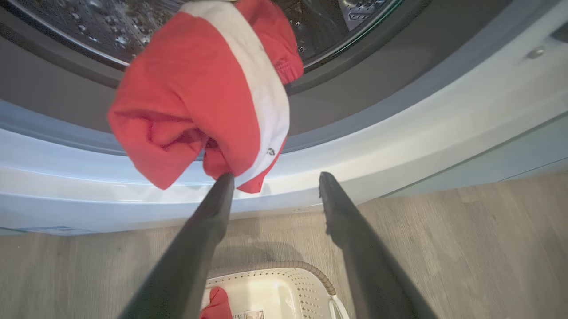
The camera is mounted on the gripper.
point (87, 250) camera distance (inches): 16.4
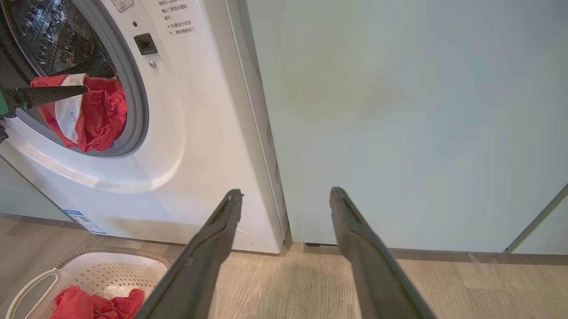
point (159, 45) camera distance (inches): 9.6
